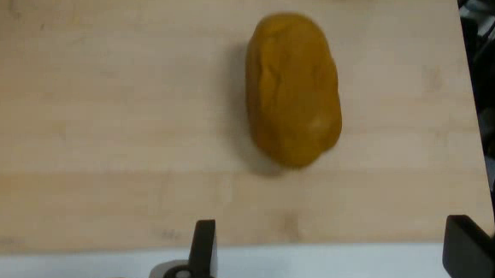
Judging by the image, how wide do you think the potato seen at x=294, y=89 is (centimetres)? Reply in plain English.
A gripper closing on the potato seen at x=294, y=89 needs an opening of about 5.2 centimetres.
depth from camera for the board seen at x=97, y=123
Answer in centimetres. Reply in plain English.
The z-distance from the camera to the board seen at x=97, y=123 is 31.4 centimetres.
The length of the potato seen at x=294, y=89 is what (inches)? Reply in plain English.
The span of the potato seen at x=294, y=89 along its longest direction is 3.5 inches.
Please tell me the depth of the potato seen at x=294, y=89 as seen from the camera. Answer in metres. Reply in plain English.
The estimated depth of the potato seen at x=294, y=89 from the camera is 0.276 metres.
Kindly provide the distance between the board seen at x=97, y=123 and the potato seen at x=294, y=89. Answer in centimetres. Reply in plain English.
The estimated distance from the potato seen at x=294, y=89 to the board seen at x=97, y=123 is 12.2 centimetres.
